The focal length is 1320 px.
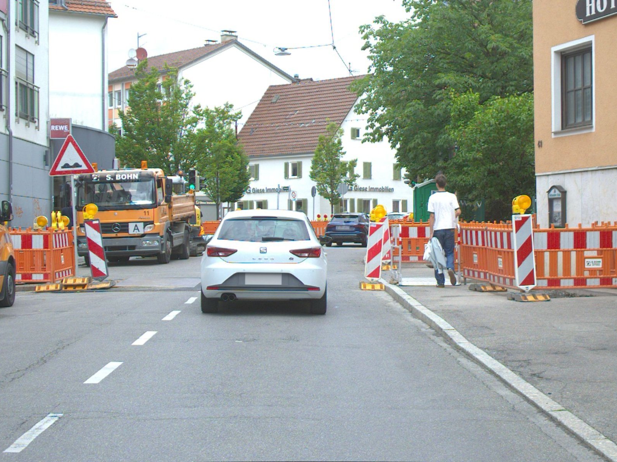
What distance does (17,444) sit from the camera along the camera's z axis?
27.4 feet

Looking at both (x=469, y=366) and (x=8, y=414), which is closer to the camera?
(x=8, y=414)

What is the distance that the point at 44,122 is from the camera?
139 ft

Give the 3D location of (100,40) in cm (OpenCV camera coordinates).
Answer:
(-929, -845, 5884)

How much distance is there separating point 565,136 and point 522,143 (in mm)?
6770

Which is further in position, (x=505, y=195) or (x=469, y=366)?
(x=505, y=195)

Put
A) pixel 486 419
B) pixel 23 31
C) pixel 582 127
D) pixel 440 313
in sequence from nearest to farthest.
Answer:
pixel 486 419
pixel 440 313
pixel 582 127
pixel 23 31

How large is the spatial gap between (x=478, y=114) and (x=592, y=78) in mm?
8451

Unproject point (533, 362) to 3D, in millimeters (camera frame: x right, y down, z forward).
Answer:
(2154, 1250, 12668)

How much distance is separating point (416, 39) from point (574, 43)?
1179 centimetres

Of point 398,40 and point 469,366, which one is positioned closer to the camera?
point 469,366

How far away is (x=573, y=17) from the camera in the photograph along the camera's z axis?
23.2 meters

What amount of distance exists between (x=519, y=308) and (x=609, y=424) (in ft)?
28.5

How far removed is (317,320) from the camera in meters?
17.5

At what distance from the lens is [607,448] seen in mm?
8330

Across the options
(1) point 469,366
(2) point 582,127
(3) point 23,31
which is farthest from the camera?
(3) point 23,31

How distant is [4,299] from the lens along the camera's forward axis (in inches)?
766

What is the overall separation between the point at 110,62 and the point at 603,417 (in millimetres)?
51657

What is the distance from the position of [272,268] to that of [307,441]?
8.65 m

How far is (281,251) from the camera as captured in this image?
1716cm

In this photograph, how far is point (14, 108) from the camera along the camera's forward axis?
3878 cm

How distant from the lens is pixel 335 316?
17666 mm

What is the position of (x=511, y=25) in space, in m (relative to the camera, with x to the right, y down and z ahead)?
(5.26, -5.30, 34.27)
